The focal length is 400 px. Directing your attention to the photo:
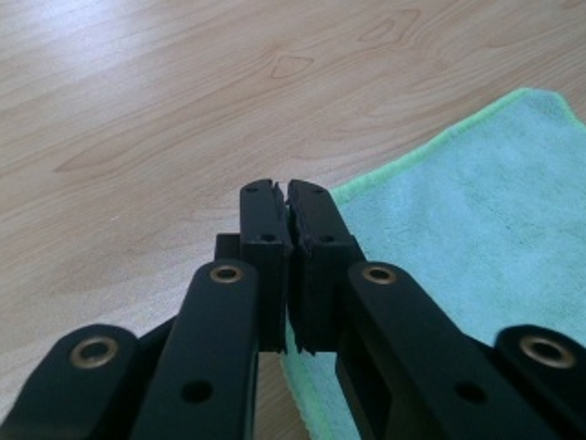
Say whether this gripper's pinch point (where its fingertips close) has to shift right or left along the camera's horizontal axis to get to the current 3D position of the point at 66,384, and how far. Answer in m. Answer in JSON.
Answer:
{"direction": "left", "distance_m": 0.025}

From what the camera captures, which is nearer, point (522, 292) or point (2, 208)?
point (2, 208)

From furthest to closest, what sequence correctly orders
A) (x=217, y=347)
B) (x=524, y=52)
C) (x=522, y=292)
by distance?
(x=524, y=52), (x=522, y=292), (x=217, y=347)

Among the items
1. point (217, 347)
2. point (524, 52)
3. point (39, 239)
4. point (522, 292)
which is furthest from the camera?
point (524, 52)

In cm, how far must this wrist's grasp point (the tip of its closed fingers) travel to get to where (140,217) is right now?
9.1

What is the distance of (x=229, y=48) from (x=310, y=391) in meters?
0.190

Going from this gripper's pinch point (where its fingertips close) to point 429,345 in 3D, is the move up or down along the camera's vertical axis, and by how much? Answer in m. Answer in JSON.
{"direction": "down", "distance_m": 0.023}

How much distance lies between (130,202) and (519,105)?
0.761 feet

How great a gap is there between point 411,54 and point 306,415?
0.221m

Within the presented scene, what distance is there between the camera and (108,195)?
0.574 ft

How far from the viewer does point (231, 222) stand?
0.181m

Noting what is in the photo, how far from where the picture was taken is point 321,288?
88 millimetres

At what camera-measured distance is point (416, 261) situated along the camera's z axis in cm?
19.0

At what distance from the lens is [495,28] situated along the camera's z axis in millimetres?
288

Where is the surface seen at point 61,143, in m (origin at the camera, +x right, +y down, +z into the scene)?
(-0.112, -0.037, 0.182)

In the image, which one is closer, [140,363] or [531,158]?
[140,363]

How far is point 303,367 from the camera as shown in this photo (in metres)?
0.157

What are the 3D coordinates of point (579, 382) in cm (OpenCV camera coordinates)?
(4.0, 2.3, 5.9)

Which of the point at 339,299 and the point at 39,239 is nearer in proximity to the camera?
the point at 339,299

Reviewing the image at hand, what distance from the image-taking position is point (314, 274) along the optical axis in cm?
8.7

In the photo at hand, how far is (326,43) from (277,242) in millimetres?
200

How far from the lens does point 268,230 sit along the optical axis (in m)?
0.093

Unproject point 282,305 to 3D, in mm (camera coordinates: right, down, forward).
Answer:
(-3, 19, 90)

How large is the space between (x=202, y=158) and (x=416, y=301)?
5.72 inches

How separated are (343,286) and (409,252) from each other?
118mm

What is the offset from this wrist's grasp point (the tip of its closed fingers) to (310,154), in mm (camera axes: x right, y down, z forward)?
(14, -29, 99)

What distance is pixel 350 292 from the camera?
3.05 inches
